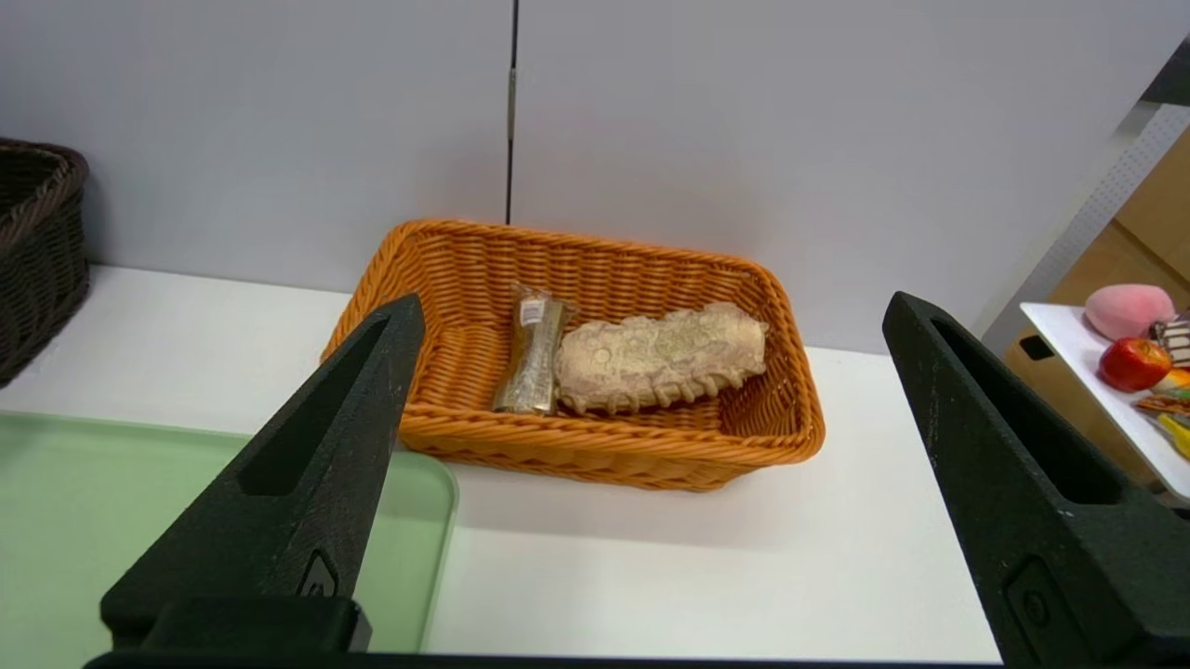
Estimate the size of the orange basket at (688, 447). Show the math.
True span ≈ 29.5 cm
Edge pixels: (337, 325), (814, 388)
Span in the image = √((814 - 337)² + (388 - 325)²) = 481 px
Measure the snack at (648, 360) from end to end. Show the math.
True span ≈ 14.2 cm
Edge pixels: (557, 375), (764, 343)
Span in the image = √((764 - 557)² + (375 - 343)²) = 209 px
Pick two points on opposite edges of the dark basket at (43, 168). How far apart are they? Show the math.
True span ≈ 14.3 cm
Edge pixels: (44, 144), (44, 347)
Span in the image = 347 - 144 = 203 px
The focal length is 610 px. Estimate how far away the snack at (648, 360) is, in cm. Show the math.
Depth = focal length × true span / span in the image = 610 × 14.2 / 209 = 41.4 cm
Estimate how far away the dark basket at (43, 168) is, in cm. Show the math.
Depth = focal length × true span / span in the image = 610 × 14.3 / 203 = 43.0 cm
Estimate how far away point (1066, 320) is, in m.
1.105
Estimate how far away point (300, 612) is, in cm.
6.1
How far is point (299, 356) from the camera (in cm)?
46.6
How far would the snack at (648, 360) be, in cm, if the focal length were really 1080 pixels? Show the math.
Depth = focal length × true span / span in the image = 1080 × 14.2 / 209 = 73.4 cm
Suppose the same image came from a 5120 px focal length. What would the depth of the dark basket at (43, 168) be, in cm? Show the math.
Depth = focal length × true span / span in the image = 5120 × 14.3 / 203 = 360.7 cm
